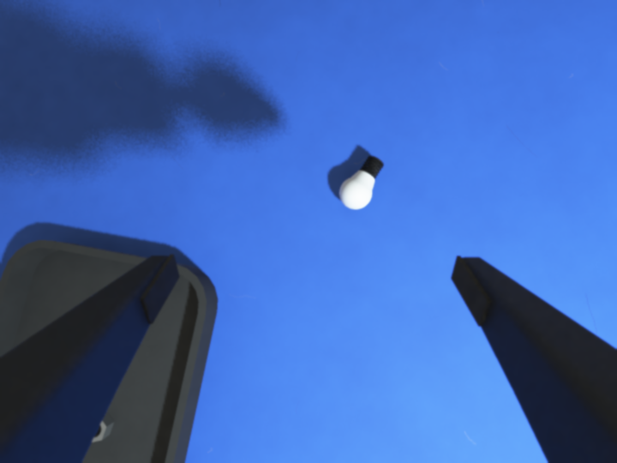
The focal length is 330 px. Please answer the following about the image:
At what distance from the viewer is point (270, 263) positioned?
250 mm

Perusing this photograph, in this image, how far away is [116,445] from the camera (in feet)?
0.78

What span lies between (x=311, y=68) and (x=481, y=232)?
18.6cm

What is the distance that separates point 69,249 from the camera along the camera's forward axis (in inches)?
9.52

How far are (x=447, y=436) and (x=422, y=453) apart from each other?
0.02 metres

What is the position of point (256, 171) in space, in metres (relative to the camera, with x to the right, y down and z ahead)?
(-0.041, -0.048, 0.262)

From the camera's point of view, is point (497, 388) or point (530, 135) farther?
point (530, 135)

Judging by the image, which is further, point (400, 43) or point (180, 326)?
point (400, 43)

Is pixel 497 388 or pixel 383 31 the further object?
pixel 383 31

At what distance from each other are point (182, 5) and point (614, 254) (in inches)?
15.58

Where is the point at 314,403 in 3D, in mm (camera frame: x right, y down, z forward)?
(4, 122, 233)

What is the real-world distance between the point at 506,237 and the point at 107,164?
1.049ft

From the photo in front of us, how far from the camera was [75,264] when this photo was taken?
10.25 inches

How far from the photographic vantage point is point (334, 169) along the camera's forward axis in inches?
10.10

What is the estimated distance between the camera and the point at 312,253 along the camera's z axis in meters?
0.25

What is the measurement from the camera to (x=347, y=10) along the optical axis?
275 millimetres

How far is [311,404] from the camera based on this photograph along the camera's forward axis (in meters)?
0.23
